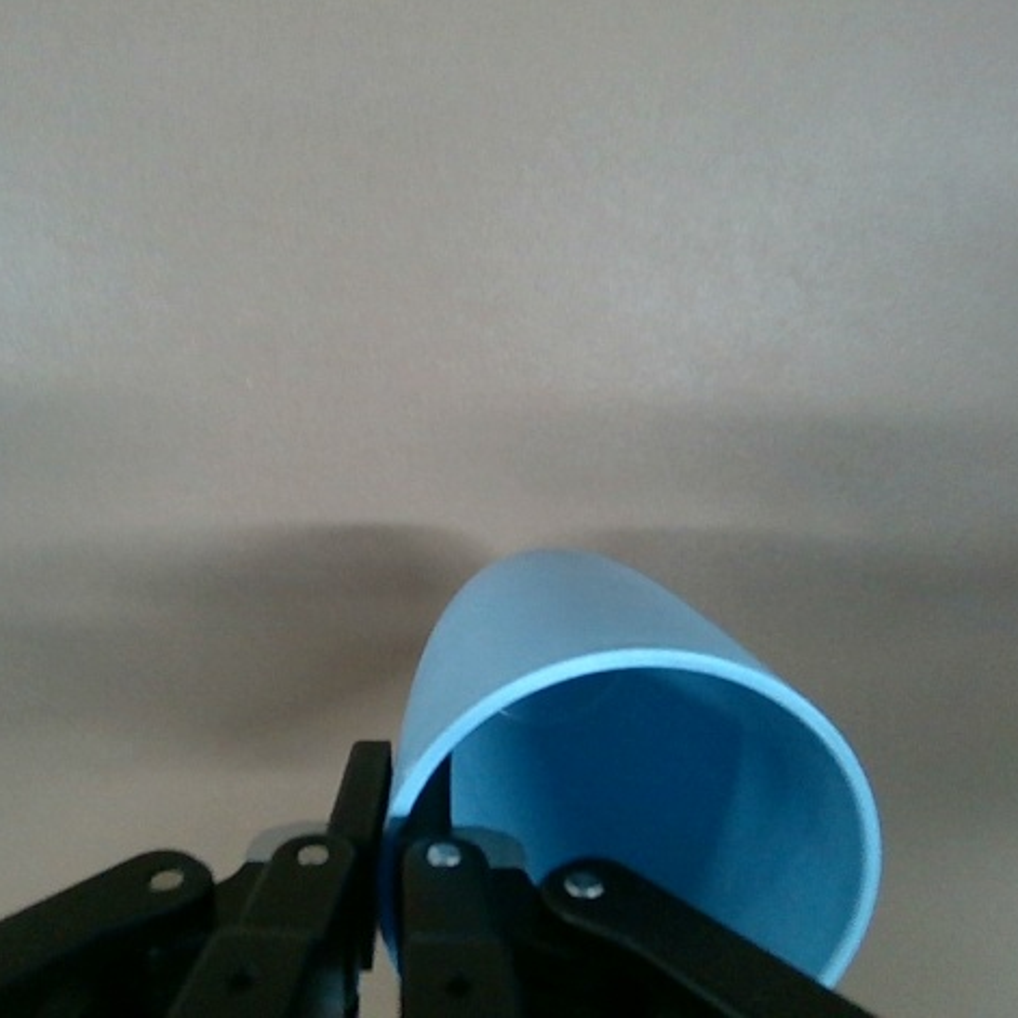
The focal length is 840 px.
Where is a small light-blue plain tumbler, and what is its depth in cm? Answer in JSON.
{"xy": [610, 731], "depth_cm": 23.3}
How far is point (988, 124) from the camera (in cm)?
27.3
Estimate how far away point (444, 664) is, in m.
0.156
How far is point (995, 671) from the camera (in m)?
0.314
